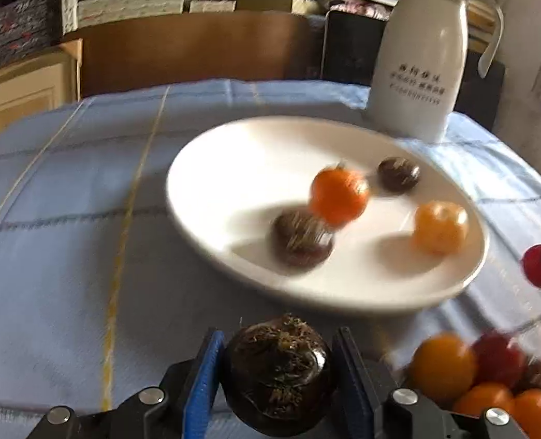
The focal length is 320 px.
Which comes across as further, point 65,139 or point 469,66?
point 469,66

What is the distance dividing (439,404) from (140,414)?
0.468 ft

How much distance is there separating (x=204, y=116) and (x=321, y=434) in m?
0.416

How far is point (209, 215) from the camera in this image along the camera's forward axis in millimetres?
228

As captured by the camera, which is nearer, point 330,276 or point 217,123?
point 330,276

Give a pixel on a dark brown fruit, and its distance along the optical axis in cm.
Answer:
(279,381), 8.9 cm

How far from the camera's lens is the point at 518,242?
26.8 cm

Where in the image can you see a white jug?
[424, 58]

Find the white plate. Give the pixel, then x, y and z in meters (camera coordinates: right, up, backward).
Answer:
[225, 187], at (-0.037, 0.027, -0.261)

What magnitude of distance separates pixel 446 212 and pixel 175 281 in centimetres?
19.9

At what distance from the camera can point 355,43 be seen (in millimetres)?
1038

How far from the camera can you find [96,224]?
0.232 m

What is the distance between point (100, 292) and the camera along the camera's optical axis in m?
0.181

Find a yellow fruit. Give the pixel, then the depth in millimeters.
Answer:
(440, 227), 207 millimeters

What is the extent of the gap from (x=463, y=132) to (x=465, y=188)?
25.0cm

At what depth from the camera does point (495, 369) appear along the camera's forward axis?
124mm

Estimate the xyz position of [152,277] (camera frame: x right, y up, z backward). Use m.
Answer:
(-0.077, -0.036, -0.195)

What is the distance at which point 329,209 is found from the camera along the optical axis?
22.8cm

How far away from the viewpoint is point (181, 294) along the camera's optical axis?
0.187 metres

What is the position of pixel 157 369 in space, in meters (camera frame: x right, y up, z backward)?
(-0.060, -0.077, -0.145)

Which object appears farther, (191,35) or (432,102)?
(191,35)
